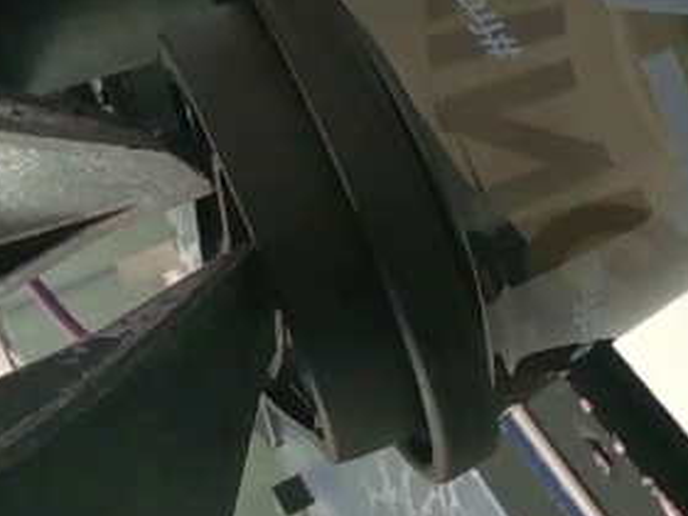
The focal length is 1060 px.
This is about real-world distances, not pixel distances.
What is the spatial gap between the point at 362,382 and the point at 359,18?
5.0 cm

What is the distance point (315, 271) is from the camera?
0.14 m

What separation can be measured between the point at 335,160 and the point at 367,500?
57.7cm

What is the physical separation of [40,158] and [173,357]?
78mm

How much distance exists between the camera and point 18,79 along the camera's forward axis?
237 millimetres

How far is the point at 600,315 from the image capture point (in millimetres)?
162

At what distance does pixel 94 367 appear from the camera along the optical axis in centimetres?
10.8

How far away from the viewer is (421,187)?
141 mm

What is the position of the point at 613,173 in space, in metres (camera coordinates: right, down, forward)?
(0.040, -0.012, 0.153)

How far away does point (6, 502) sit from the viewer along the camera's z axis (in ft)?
0.28

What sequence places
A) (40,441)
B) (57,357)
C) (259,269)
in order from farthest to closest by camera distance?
(259,269)
(57,357)
(40,441)

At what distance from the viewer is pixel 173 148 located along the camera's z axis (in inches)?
6.95

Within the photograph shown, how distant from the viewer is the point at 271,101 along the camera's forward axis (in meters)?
0.15

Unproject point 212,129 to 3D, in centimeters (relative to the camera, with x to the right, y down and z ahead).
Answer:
(-1.7, -1.7, 14.6)

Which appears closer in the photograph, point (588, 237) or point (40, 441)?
point (40, 441)

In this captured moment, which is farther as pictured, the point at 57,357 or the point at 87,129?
the point at 87,129

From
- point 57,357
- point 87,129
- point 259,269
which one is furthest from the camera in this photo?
point 87,129

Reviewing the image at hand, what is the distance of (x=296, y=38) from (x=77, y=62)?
0.314 feet

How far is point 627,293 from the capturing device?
6.41 inches

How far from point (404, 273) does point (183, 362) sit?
3.4 cm

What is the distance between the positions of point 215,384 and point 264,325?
0.82 inches

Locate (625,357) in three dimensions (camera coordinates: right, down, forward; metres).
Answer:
(0.082, 0.029, 0.306)
